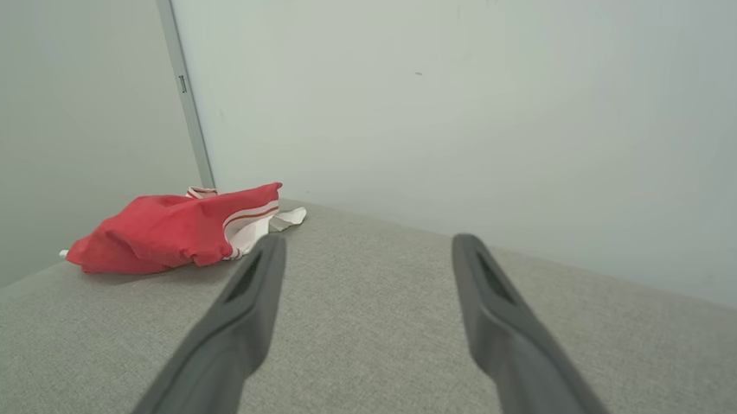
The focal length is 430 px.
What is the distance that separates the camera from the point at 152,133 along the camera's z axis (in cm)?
94.7

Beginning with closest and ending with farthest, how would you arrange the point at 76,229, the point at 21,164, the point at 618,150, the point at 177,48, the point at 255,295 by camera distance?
the point at 255,295 → the point at 618,150 → the point at 21,164 → the point at 76,229 → the point at 177,48

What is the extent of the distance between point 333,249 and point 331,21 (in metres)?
0.415

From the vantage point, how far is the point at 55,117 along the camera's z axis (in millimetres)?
785

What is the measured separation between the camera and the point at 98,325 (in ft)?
1.187

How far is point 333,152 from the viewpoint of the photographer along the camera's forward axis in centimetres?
78.5

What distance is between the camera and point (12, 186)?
752 millimetres

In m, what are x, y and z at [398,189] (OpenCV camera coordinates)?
(0.050, -0.030, 0.719)

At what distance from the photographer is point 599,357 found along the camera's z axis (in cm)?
28.4

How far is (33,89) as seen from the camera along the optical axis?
74.9 centimetres

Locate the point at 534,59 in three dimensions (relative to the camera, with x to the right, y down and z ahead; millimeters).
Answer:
(202, -181, 522)

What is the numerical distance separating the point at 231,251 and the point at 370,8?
42.4 centimetres

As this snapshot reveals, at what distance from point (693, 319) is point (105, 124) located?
99.4cm

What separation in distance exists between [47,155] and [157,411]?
93.4 cm

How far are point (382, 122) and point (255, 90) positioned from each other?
0.319 metres

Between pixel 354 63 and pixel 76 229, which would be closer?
pixel 354 63

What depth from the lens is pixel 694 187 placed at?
0.460 metres

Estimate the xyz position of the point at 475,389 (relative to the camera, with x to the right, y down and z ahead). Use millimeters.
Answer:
(68, 116, 264)

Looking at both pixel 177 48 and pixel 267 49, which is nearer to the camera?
pixel 267 49

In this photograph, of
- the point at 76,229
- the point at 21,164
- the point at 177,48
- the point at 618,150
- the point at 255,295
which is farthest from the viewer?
the point at 177,48

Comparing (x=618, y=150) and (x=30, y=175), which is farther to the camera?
(x=30, y=175)

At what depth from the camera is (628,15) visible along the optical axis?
1.475ft

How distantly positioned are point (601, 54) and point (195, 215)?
0.471 metres
